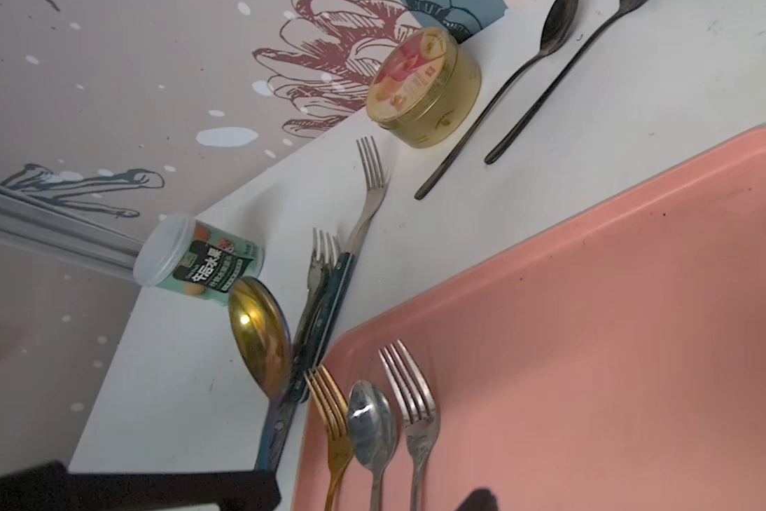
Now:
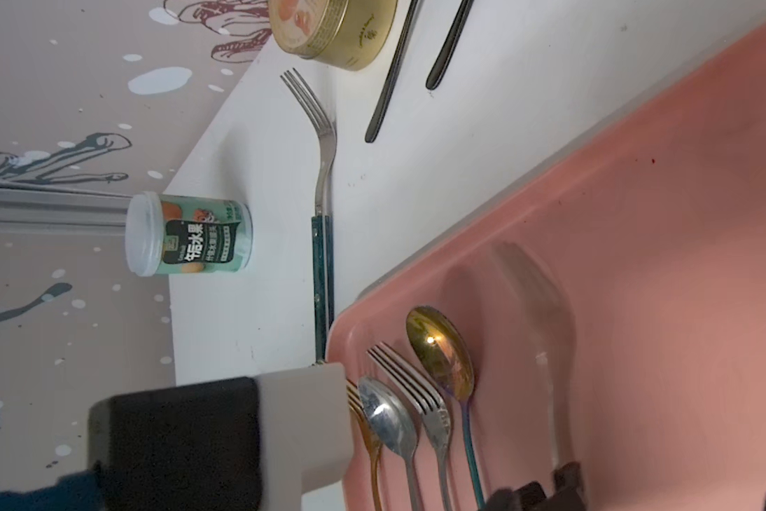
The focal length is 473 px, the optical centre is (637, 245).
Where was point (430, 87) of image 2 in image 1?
[487, 162]
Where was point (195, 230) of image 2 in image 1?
[213, 254]
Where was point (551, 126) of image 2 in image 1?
[586, 192]
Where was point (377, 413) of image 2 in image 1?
[358, 414]
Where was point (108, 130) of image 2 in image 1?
[152, 168]
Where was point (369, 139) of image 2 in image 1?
[418, 197]
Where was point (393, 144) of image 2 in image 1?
[438, 203]
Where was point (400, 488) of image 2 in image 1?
[358, 507]
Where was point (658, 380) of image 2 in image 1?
[650, 374]
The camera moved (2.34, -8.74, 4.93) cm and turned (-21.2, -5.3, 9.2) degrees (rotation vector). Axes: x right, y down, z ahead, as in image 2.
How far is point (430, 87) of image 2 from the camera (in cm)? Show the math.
Same point in image 1: (487, 162)
Lens distortion: small, but non-square pixels can throw off triangulation
Depth ≈ 29.4 cm
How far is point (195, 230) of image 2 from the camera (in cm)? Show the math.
Same point in image 1: (213, 254)
Lens distortion: small
With the camera's turn undone = (213, 254) rotated by (21.2, 5.3, -9.2) degrees = (266, 143)
Shift in y = 143 - 230 = -87 px
Pixels from centre = 143 - 245 = -102 px
Depth = (focal length · move down - pixels from centre · move ahead) / shift = (473 · (-8.74) - (-102) · 4.93) / (-87) = (-4134.02 - (-502.86)) / (-87) = -3631.16 / (-87) = 41.7 cm
